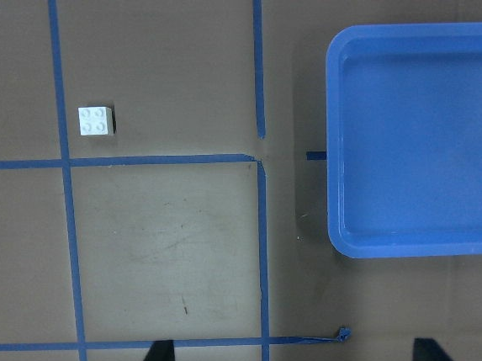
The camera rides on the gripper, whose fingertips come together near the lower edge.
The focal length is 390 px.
Prompt: By how much, and which way, is the white block off to the side of the gripper? Report lengths in centimeters.
Response: left by 21.3

Prompt: Would moving the gripper 60 cm in its pointing direction leave it still before the white block?
Response: no

